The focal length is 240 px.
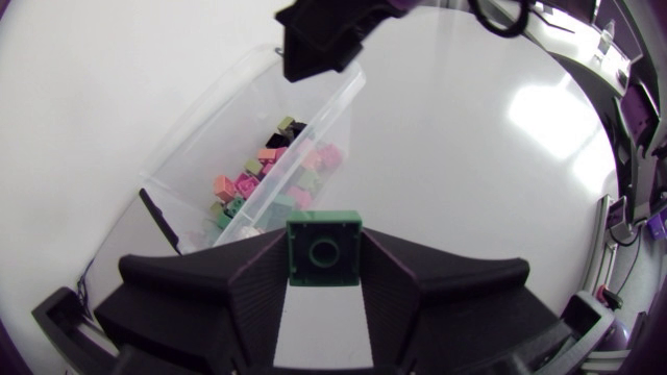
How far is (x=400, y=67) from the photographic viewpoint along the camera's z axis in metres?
0.500

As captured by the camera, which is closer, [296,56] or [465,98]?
[296,56]

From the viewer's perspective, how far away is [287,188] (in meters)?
0.257

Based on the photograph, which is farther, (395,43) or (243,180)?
(395,43)

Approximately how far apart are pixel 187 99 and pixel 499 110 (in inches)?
27.76

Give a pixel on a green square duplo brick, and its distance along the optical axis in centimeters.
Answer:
(324, 242), 9.7 centimeters

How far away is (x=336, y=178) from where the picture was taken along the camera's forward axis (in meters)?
0.393

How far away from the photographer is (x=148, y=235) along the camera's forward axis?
0.402m

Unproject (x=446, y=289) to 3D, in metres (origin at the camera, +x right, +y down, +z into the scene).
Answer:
(0.024, 0.024, 0.038)

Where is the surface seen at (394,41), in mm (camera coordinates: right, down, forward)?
(194, -353, 558)

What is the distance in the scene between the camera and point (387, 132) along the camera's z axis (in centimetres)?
41.8

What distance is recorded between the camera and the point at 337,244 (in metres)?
0.096

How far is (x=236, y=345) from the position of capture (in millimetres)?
41

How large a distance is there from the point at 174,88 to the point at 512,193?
0.705m

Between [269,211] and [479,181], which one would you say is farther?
[479,181]

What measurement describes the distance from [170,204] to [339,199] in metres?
0.252

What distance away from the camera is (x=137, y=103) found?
1.218 ft

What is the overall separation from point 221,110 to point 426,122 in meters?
0.361
